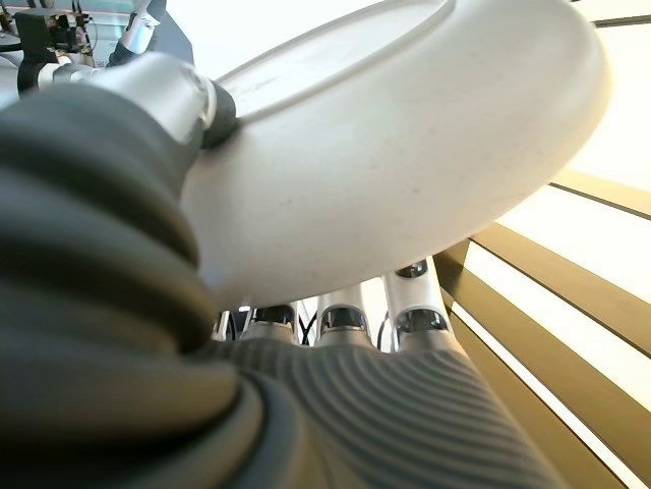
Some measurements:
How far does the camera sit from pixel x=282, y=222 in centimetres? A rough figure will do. 8 cm
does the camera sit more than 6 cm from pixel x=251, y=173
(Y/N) Y
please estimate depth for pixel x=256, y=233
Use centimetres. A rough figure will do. 9 cm
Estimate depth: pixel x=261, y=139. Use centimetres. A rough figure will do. 9 cm
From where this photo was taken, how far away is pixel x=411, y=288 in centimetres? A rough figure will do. 10 cm
